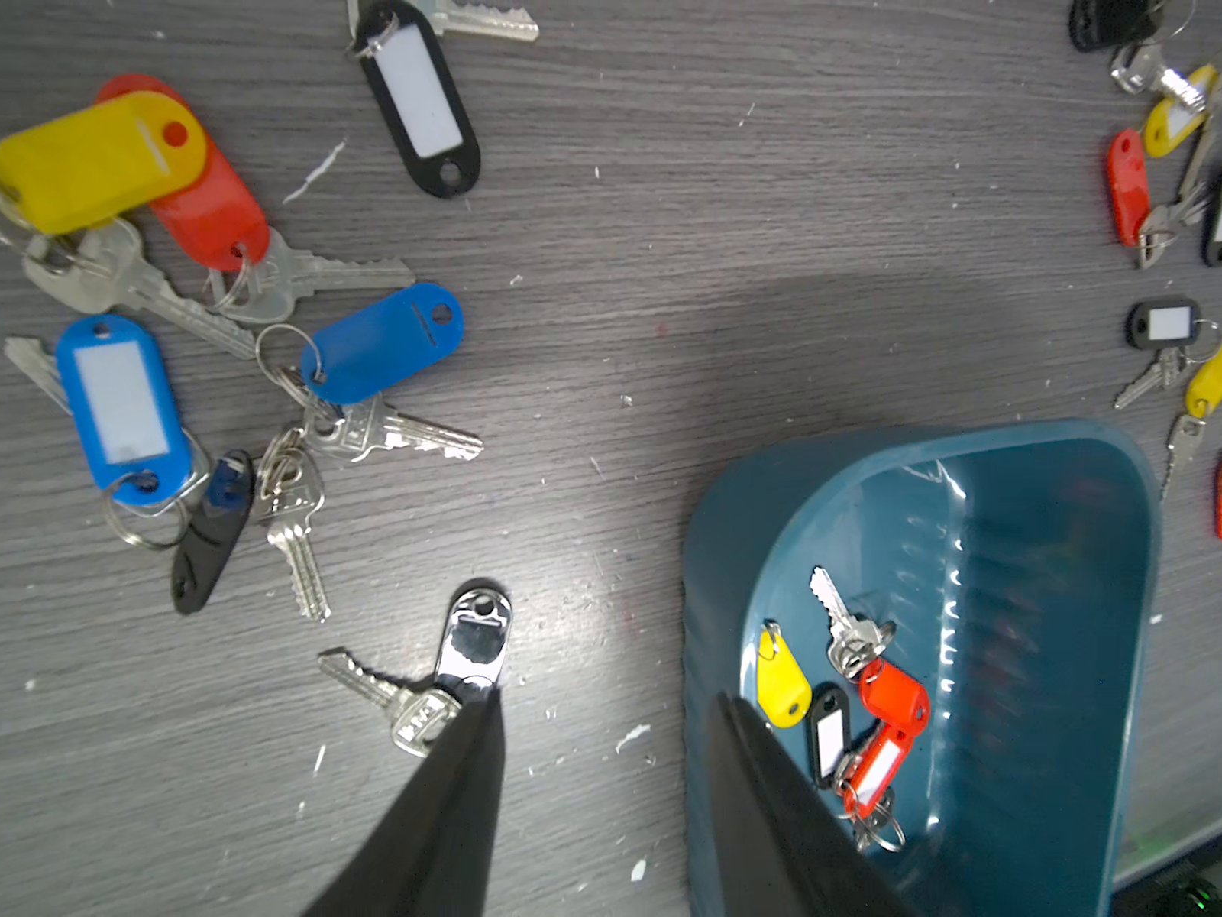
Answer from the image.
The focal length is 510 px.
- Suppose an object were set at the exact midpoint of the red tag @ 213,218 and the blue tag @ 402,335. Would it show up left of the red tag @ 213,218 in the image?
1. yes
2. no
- 2
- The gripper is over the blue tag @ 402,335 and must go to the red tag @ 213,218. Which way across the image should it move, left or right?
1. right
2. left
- 2
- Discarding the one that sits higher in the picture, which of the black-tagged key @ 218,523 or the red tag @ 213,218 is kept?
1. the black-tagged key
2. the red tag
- 1
